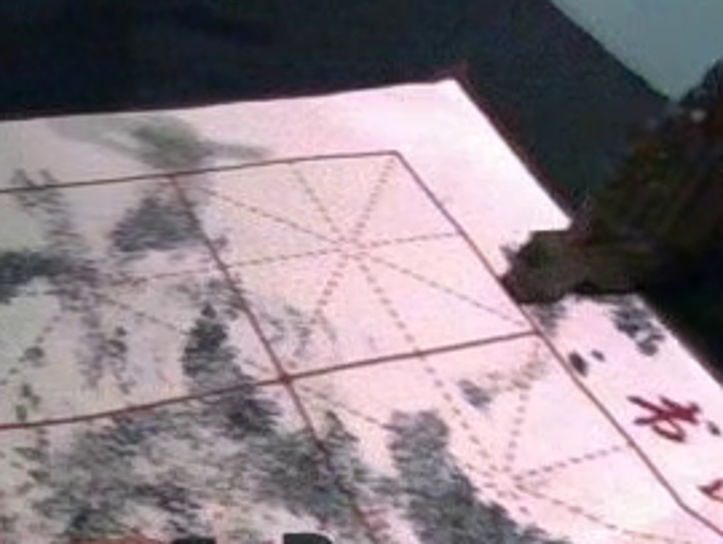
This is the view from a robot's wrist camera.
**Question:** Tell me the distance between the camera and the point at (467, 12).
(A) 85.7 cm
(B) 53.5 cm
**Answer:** (B)

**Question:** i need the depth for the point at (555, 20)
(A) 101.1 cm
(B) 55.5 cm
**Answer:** (B)

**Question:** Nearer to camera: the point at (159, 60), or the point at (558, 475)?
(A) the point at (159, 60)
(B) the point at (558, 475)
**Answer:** (B)

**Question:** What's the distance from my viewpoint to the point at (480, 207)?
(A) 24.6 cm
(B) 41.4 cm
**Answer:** (B)

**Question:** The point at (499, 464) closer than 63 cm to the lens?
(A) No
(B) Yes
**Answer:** (B)

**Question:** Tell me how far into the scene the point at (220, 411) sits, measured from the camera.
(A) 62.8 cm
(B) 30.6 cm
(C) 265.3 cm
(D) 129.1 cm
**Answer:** (B)

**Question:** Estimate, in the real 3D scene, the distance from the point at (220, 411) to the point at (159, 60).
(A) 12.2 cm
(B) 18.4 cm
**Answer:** (B)

